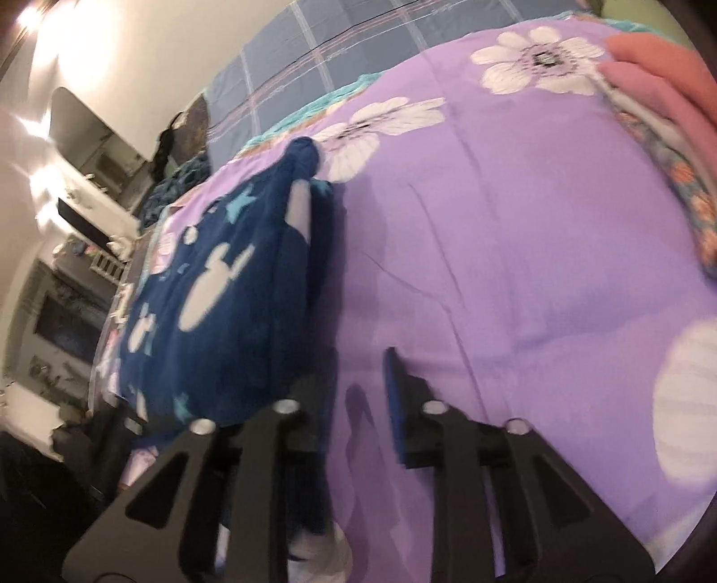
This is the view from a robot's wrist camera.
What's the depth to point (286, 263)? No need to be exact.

Point (286, 263) lies at roughly 6 inches from the camera.

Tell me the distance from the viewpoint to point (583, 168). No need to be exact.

The image puts point (583, 168) at a depth of 4 inches.

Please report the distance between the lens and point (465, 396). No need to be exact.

The distance between the lens and point (465, 396) is 4 inches.

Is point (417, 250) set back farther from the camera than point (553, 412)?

yes

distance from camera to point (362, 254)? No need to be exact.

Relative to the camera, point (362, 254) sits at a depth of 7 inches.

